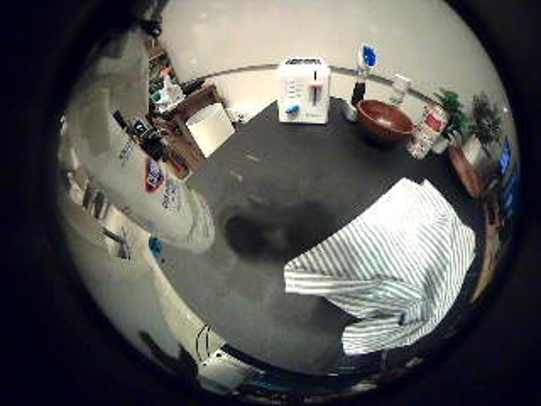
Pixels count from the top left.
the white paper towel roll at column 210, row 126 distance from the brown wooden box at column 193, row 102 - 30 centimetres
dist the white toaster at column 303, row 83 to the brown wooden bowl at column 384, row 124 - 30 centimetres
